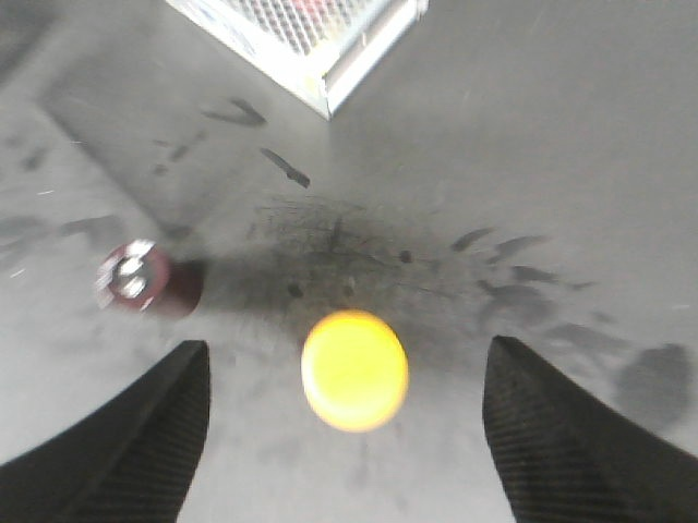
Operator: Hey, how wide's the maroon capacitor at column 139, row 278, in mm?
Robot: 29 mm
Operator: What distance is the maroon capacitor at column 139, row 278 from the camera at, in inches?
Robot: 9.1 in
